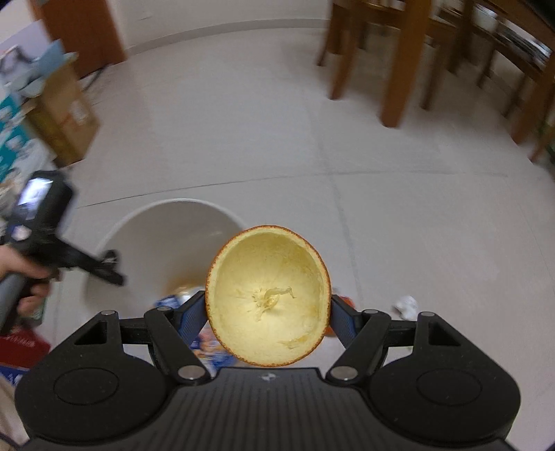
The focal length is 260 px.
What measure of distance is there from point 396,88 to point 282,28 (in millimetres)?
1266

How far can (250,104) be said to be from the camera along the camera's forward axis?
0.851 metres

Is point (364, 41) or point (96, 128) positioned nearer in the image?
point (96, 128)

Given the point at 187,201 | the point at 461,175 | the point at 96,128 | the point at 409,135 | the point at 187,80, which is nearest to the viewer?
the point at 187,201

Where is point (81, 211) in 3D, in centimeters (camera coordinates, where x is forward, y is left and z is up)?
(68.4, 61.4, 9.9)

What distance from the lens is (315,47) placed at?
1.135 m

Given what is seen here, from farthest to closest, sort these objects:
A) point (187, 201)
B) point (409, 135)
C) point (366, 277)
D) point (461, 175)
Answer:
point (409, 135) → point (461, 175) → point (366, 277) → point (187, 201)

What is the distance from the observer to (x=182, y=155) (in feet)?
2.439

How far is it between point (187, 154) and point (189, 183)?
0.129 metres

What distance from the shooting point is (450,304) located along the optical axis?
477 mm

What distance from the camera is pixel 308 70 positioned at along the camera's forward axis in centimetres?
98.1

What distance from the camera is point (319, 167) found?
2.239 ft

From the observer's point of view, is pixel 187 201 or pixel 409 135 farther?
pixel 409 135

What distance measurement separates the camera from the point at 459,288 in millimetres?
491

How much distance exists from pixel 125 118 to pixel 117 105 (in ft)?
0.667

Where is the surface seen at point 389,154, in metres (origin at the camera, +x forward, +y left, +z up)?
(0.697, -0.372, 0.266)

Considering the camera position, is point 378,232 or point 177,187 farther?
point 177,187

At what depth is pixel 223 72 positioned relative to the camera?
101.0 cm

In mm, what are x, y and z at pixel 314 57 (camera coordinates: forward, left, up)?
(1057, -236, 938)

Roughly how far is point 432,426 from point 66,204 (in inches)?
10.59

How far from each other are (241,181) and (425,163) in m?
0.571

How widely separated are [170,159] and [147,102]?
48.7 centimetres

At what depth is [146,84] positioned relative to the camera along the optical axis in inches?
41.57
